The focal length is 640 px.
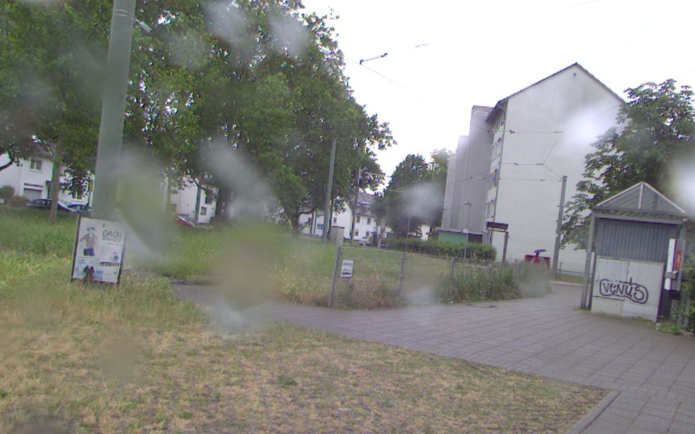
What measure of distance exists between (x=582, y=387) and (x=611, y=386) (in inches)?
14.3

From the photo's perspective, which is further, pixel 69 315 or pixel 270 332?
pixel 270 332

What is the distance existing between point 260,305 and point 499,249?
45254 millimetres

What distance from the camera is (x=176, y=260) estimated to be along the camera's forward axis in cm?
1609

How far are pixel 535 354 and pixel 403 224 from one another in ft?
223

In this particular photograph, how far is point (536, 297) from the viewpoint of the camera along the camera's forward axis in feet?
68.8

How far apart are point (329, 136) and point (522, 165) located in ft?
61.8

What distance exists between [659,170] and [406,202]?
3845 cm

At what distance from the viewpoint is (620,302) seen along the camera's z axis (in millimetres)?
15309

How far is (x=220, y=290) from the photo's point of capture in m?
13.2

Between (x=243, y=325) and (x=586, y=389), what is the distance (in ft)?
14.6

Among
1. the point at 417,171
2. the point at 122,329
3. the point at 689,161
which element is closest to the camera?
the point at 122,329

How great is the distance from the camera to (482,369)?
24.6ft

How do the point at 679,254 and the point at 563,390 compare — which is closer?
the point at 563,390

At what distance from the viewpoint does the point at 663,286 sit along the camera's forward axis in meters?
15.0

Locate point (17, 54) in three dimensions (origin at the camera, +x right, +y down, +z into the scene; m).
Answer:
(-12.17, -5.79, 24.74)

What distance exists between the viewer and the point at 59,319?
24.9 feet

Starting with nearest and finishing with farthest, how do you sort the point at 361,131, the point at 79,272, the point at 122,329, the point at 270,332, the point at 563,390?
the point at 563,390 → the point at 122,329 → the point at 270,332 → the point at 79,272 → the point at 361,131

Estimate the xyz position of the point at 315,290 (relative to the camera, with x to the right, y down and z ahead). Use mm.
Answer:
(-596, 1359, 12176)

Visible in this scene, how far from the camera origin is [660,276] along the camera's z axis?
48.7ft

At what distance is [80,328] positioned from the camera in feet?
24.1

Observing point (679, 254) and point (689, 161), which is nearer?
point (679, 254)

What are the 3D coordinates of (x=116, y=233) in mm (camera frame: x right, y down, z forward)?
(-3305, 234, 9397)
